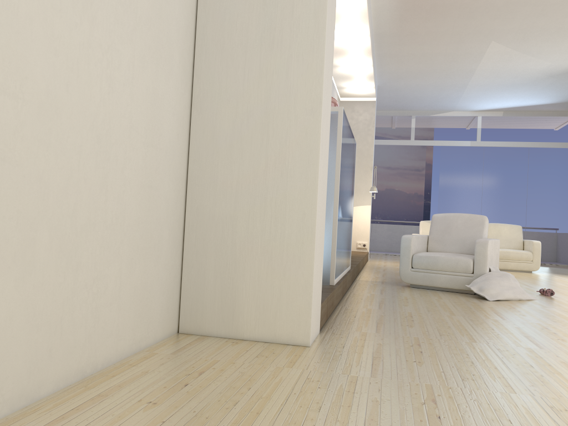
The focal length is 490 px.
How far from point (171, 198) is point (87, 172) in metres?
0.72

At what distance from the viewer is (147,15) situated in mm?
2180

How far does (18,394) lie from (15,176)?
67cm

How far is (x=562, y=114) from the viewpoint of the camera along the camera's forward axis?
37.5 ft

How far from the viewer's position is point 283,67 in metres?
2.58

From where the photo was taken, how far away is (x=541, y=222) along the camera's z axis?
37.7 feet

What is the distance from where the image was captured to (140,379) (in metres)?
1.86

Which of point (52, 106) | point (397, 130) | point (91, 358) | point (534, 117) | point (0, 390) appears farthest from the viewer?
point (397, 130)

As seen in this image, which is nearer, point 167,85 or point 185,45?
point 167,85

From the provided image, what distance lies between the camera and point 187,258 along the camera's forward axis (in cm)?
265

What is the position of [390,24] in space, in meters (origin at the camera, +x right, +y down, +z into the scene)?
(1.53, -2.72, 7.09)

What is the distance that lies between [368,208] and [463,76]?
3.05 metres

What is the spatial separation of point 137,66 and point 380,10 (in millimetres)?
5378

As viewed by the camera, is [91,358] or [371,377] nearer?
[91,358]

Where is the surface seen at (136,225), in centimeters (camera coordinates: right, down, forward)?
(-65, 5, 217)

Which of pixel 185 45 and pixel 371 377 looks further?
pixel 185 45

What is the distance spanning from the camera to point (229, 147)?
2.62m

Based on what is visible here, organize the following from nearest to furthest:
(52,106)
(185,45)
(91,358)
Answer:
(52,106) < (91,358) < (185,45)

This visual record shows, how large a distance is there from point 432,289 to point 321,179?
316cm

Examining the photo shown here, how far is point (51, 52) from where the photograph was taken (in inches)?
62.3

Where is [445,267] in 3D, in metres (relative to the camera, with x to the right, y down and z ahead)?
(1.70, 0.57, 5.18)

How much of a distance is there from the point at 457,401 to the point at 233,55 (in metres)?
1.97

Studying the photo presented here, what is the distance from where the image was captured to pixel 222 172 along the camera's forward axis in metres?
2.63
